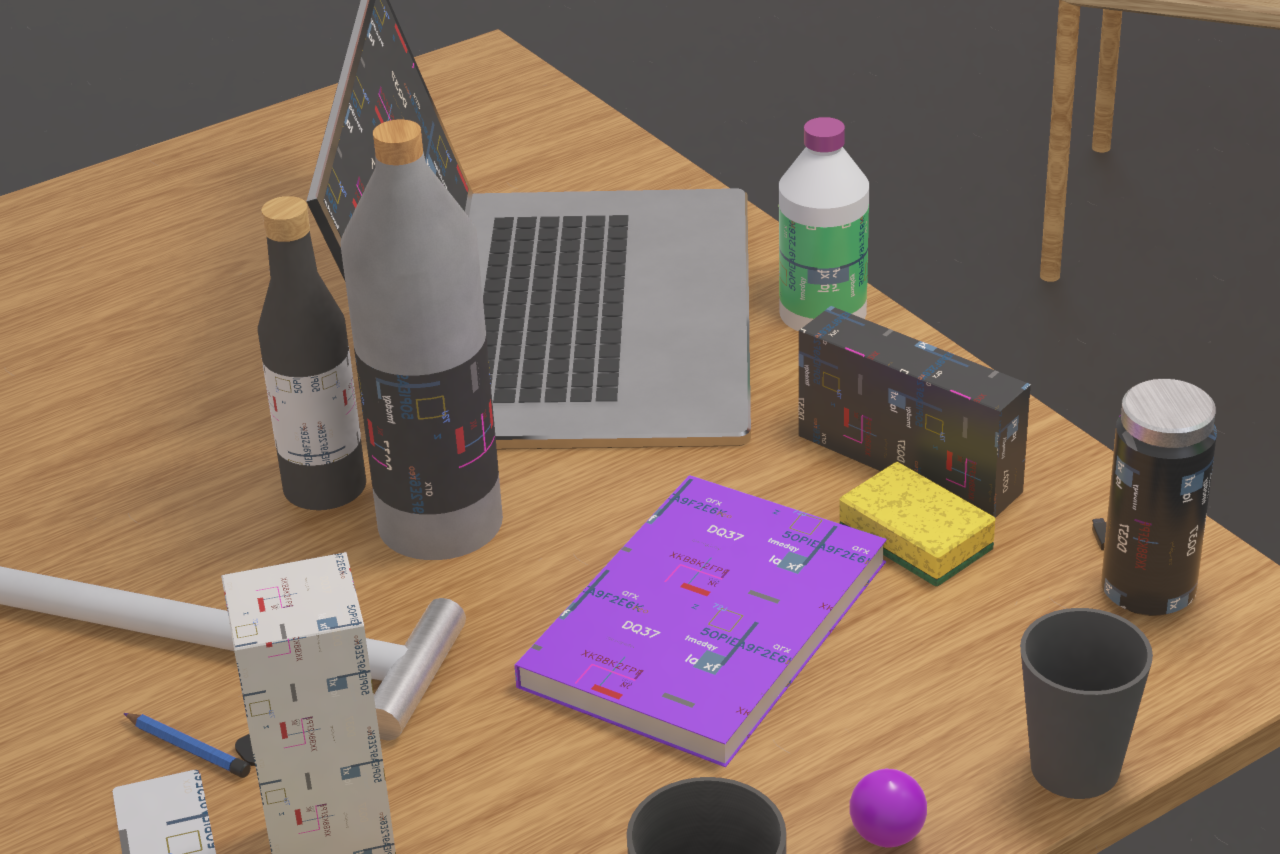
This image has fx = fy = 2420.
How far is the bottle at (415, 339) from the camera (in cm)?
157.7
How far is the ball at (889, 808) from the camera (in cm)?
140.1
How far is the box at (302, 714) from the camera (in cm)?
132.3
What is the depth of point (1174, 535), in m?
1.54
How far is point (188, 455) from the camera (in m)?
1.77
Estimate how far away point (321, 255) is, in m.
1.99
